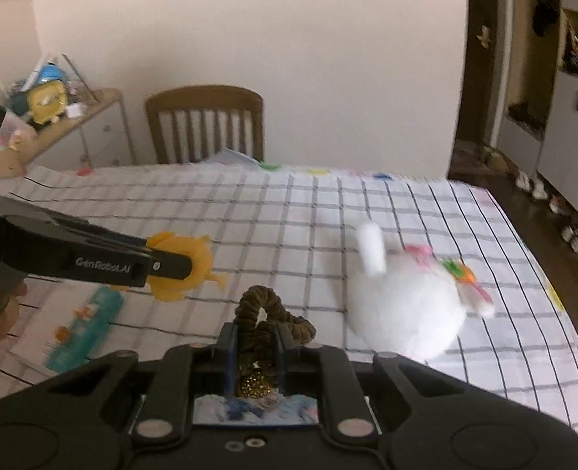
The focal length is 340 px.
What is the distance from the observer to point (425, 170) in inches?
50.76

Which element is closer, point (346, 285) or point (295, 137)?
point (346, 285)

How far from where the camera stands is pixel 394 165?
4.205ft

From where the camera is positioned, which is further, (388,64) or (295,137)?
(295,137)

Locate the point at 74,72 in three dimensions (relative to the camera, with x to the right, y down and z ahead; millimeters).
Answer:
(-775, -620, 978)

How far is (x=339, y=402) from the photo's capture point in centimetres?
6.6

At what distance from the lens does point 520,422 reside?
0.051m

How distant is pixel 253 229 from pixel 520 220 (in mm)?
2050

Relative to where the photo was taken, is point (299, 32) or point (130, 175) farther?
point (299, 32)

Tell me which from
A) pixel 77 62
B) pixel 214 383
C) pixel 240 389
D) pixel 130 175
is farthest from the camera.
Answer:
pixel 77 62

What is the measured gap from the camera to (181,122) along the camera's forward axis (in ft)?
3.847

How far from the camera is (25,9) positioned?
80.1cm

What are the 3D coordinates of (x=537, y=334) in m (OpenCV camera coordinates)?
(0.272, 0.101, 0.286)

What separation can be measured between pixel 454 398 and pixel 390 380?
1.7 cm

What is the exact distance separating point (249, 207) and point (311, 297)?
186 millimetres

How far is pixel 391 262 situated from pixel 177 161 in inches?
45.42

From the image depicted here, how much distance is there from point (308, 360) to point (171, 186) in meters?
0.493

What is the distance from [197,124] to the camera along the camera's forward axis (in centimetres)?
117.3

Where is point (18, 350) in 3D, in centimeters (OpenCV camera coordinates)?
(-26.5, 11.2, 24.4)

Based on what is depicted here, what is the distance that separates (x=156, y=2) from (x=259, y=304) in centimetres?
122.6

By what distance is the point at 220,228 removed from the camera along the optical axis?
1.431 feet

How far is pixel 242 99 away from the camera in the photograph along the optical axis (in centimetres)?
100.8

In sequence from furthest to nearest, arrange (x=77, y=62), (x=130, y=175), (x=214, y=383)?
1. (x=77, y=62)
2. (x=130, y=175)
3. (x=214, y=383)
